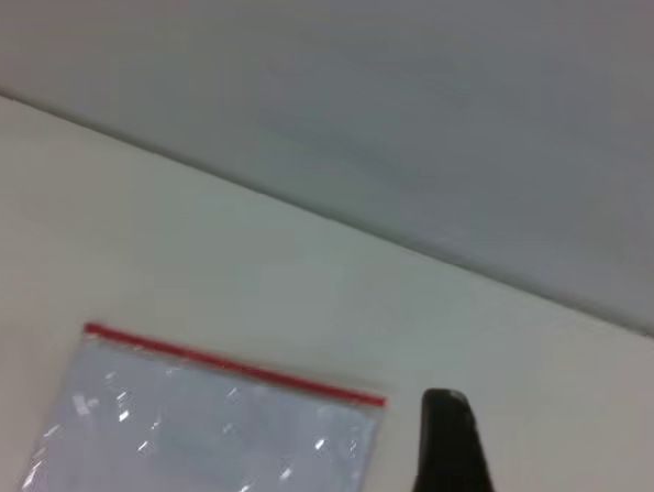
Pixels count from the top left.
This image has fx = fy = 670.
**Question:** How far does the camera sit from the spot at pixel (321, 37)? Reply in plain English.
**Answer:** Somewhere near 51.6 centimetres.

**Question:** distance from the spot at pixel (321, 37) to the spot at pixel (32, 429)? Reply in plain English.
**Answer:** It comes to 47.2 centimetres.

**Question:** If I'm looking through this camera, how far away is the spot at pixel (268, 358)? Reply in plain English.
**Answer:** Roughly 68.5 centimetres from the viewpoint.

